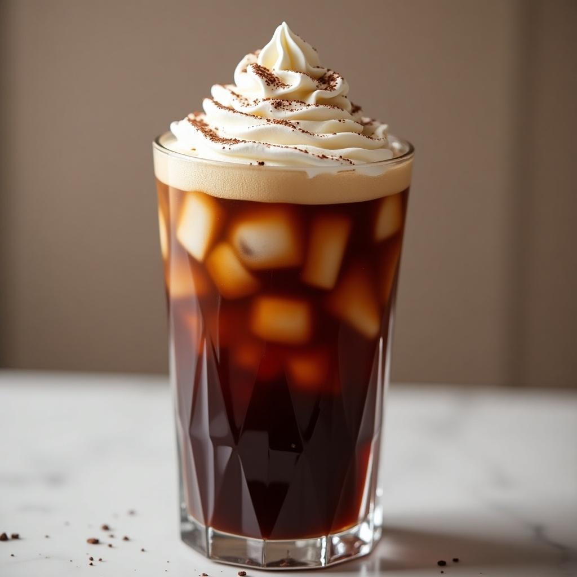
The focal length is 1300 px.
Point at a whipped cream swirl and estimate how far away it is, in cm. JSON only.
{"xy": [283, 114], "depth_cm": 44.5}
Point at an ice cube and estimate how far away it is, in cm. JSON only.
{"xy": [268, 238], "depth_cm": 43.4}
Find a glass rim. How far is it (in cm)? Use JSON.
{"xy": [300, 167], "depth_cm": 42.7}
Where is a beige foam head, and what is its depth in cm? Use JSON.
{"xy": [283, 178], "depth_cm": 42.7}
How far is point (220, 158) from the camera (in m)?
0.437
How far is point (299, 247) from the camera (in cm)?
43.5
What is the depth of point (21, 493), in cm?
51.9
